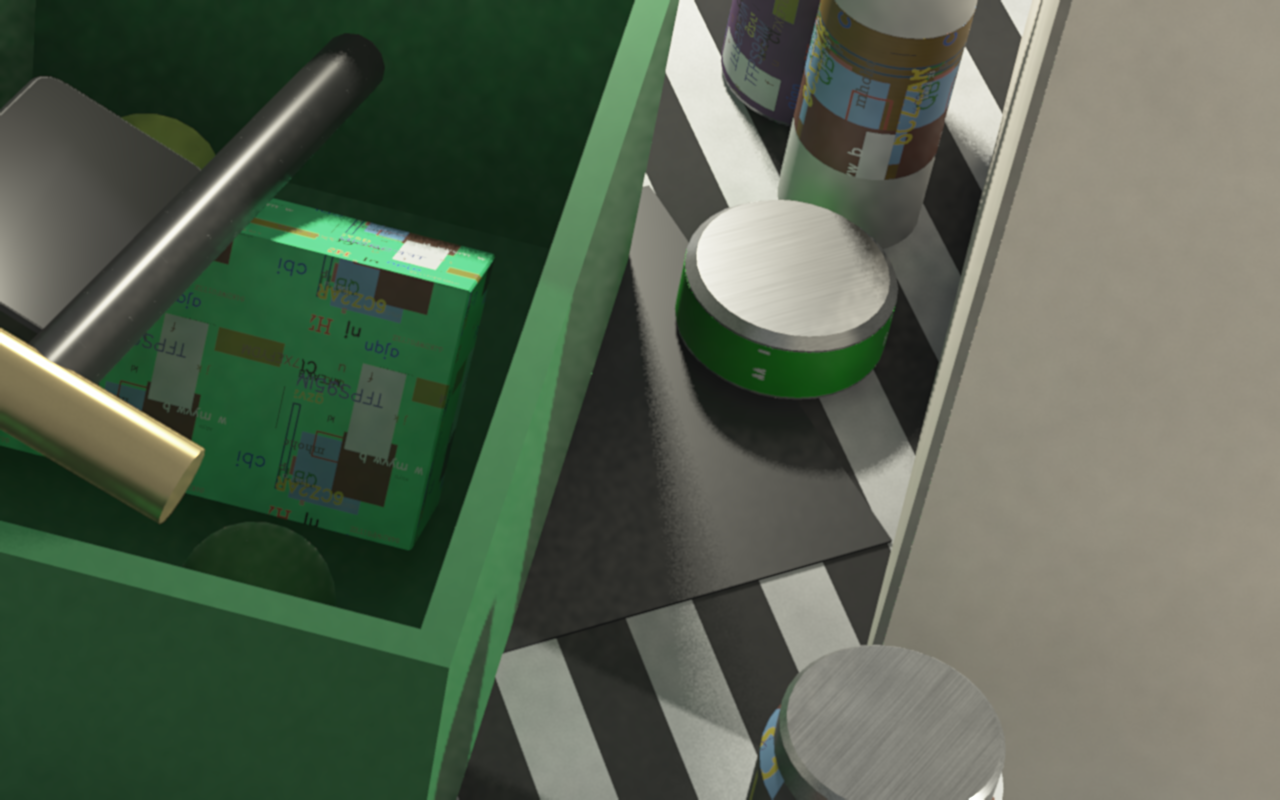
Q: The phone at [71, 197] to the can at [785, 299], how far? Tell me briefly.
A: Close to 0.31 m.
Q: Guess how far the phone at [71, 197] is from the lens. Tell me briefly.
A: 1.29 m from the camera.
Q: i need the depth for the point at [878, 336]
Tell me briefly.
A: 1.47 m or so.
